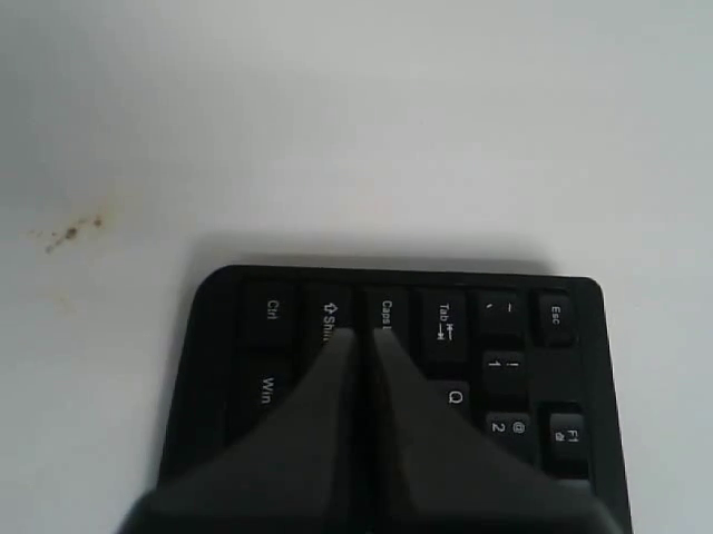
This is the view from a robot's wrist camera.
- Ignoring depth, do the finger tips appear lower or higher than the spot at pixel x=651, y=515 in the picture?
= Higher
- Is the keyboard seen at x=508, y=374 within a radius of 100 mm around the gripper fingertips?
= Yes
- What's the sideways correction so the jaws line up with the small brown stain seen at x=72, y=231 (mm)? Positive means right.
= -101
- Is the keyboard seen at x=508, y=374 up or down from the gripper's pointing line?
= down
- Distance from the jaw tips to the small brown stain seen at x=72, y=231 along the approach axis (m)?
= 0.085
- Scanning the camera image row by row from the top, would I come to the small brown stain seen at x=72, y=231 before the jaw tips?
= Yes
